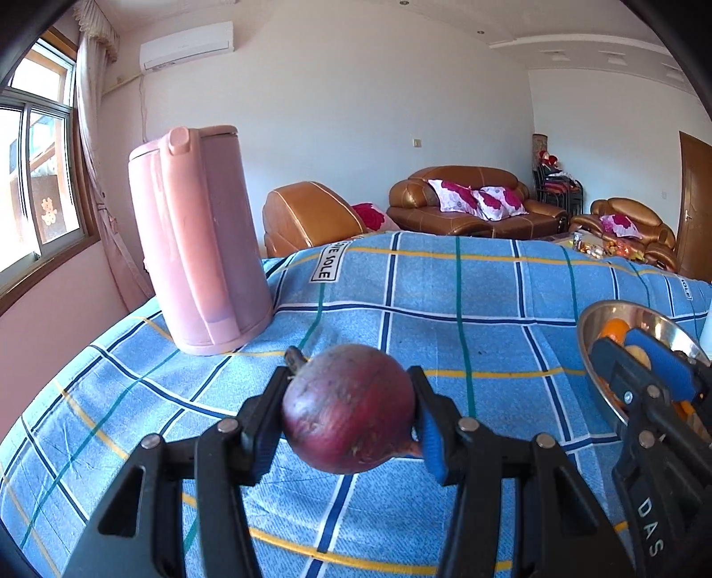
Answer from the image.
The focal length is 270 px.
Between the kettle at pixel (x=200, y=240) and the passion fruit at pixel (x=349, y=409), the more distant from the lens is the kettle.
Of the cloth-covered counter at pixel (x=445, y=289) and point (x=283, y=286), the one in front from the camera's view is the cloth-covered counter at pixel (x=445, y=289).
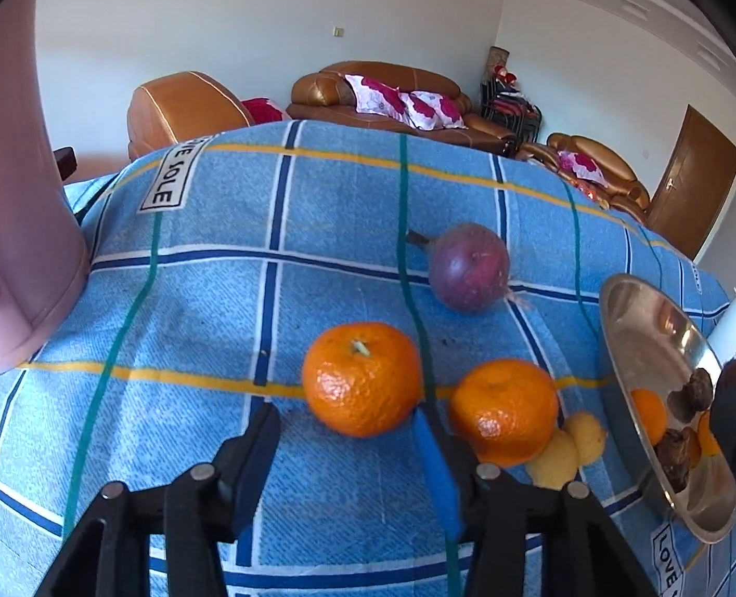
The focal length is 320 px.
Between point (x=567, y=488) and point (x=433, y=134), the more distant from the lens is point (x=433, y=134).
